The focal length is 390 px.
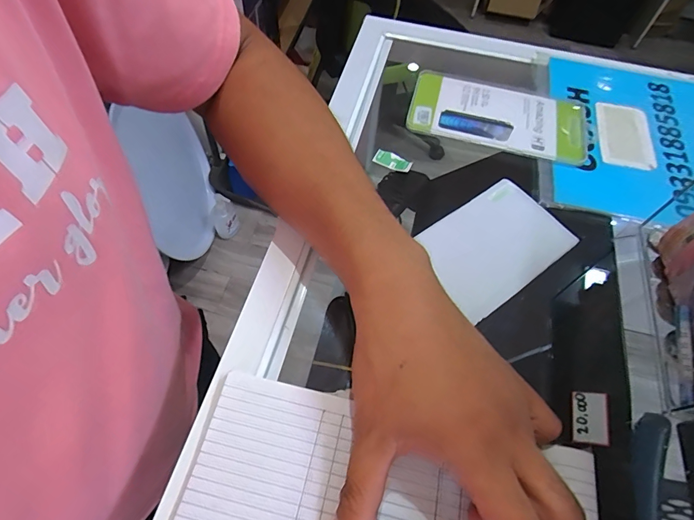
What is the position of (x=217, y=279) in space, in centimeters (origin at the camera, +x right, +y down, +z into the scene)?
(-48.0, 7.2, 145.1)

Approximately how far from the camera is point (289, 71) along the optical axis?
296 millimetres

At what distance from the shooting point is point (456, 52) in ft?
1.46

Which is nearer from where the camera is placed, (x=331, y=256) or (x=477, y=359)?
(x=477, y=359)

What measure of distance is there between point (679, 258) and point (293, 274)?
272 mm

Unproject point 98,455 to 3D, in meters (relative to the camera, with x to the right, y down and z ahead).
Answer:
(-0.151, 0.118, 0.237)

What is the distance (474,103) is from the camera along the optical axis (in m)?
0.39

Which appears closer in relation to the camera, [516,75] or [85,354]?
[85,354]

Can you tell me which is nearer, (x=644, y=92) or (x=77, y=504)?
(x=77, y=504)

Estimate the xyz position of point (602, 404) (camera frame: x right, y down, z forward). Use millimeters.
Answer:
(198, 112, 303)

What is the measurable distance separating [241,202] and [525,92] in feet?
4.32

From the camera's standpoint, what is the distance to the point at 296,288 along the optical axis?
286 millimetres

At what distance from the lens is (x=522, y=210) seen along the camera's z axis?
1.077 ft

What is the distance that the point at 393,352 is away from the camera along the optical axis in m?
0.20

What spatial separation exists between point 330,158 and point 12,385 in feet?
0.67

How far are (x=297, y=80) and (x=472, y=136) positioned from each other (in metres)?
0.17

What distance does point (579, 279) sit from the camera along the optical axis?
0.40 meters

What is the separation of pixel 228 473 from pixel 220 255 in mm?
1340

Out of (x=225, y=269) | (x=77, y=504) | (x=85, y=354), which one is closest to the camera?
(x=85, y=354)

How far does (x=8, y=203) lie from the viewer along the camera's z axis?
0.494 ft

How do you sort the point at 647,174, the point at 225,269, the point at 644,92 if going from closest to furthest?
1. the point at 647,174
2. the point at 644,92
3. the point at 225,269

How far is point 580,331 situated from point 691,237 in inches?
8.04

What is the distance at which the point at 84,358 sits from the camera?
0.681ft
